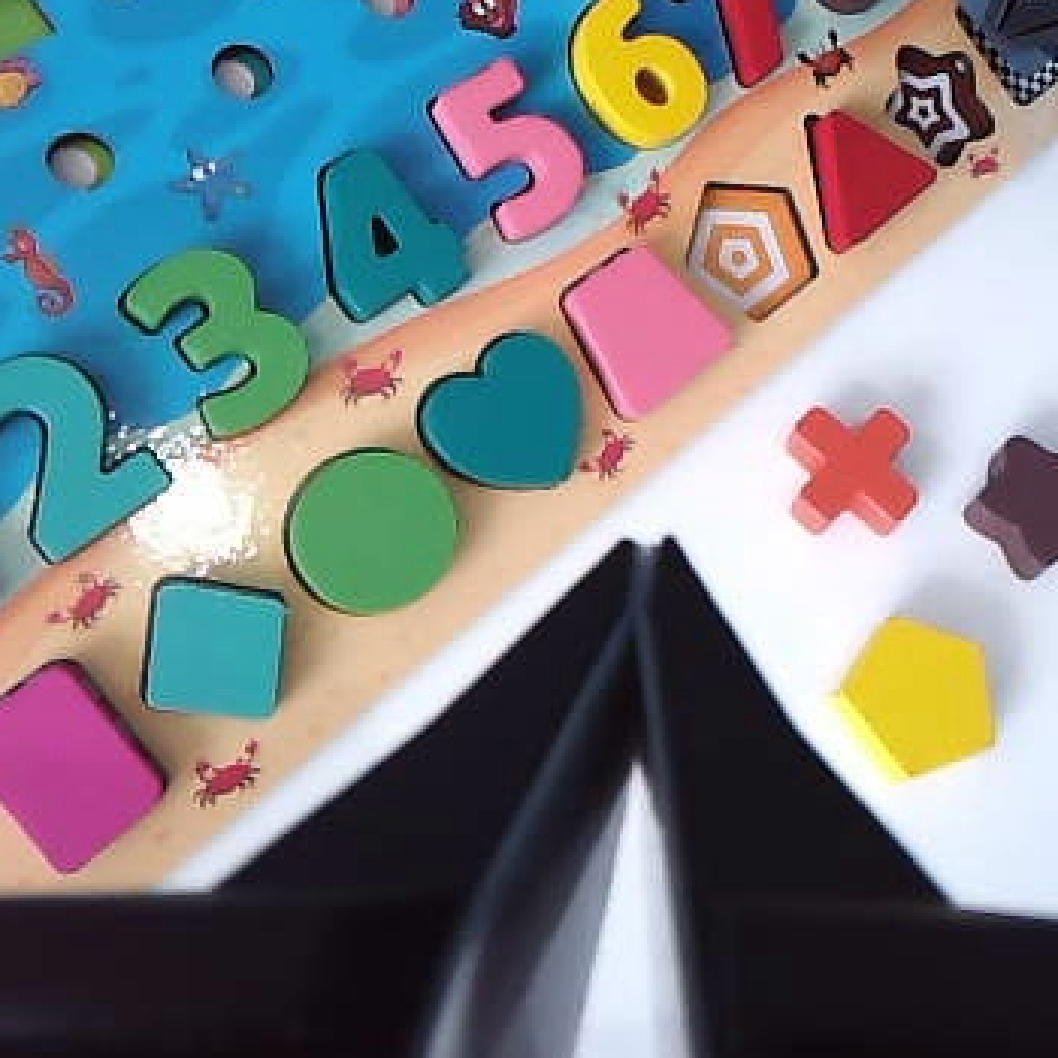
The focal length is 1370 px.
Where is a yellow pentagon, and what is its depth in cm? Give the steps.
Position in the image: (914, 696)
Endpoints: (875, 633), (969, 755)
Apparent span = sqrt((969 - 875)^2 + (755 - 633)^2) = 154 px
True span: about 3.2 cm
Distance from the camera = focal length * true span / apparent span = 1370 * 3.2 / 154 = 28.5 cm
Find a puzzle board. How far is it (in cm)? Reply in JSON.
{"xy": [155, 197], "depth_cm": 28.8}
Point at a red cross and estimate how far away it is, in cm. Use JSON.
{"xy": [853, 464], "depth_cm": 32.4}
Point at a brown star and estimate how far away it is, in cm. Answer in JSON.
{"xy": [1035, 509], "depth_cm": 32.5}
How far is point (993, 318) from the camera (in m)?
0.360
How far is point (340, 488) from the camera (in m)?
0.286
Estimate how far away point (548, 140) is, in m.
0.317
